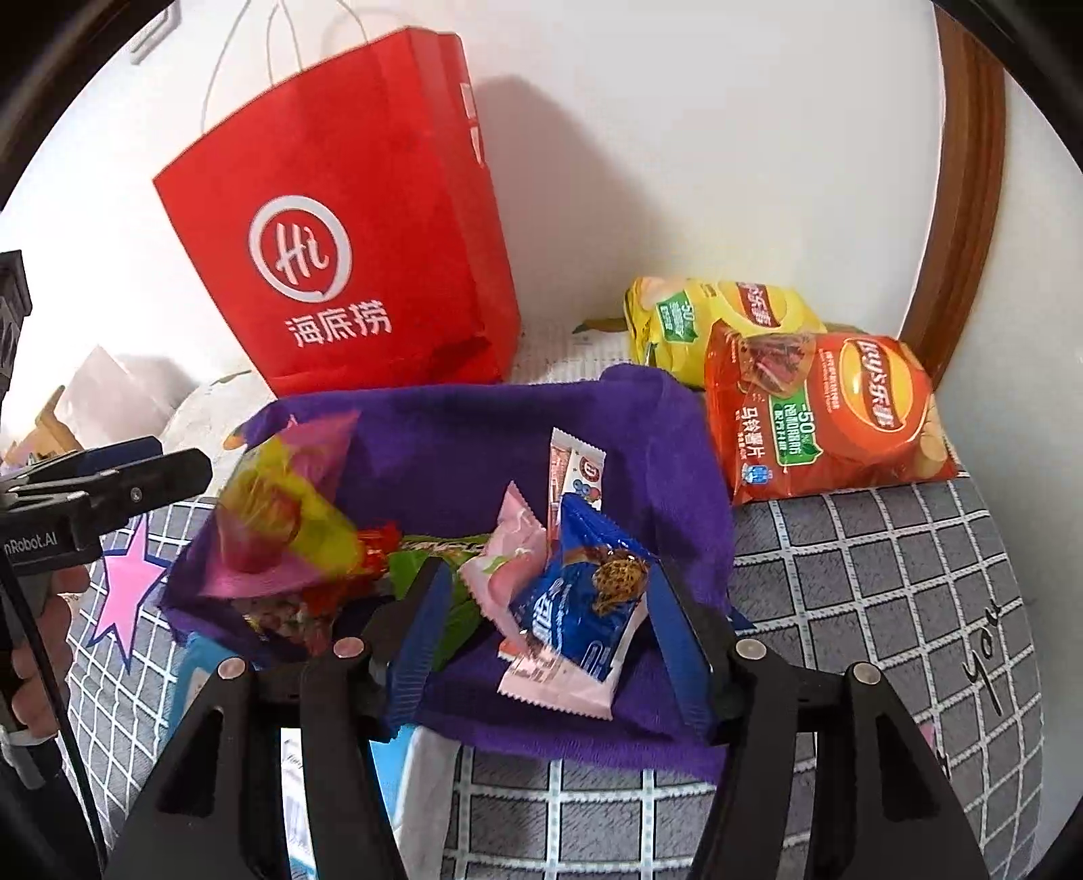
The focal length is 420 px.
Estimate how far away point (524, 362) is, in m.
0.350
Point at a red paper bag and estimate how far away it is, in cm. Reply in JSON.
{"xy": [336, 218], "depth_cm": 19.6}
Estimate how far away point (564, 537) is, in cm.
17.1
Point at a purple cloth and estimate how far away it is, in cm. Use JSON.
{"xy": [434, 459], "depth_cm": 27.7}
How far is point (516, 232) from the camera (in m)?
0.328
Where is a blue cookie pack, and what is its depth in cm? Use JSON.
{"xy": [577, 609], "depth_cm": 15.4}
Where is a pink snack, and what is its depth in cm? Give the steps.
Location: (513, 557)
Edges: (474, 558), (541, 571)
Size in the image = sqrt((541 - 474)^2 + (571 - 558)^2) = 68 px
True size: about 2.8 cm
Depth = focal length * true size / size in the image = 420 * 2.8 / 68 = 17.3 cm
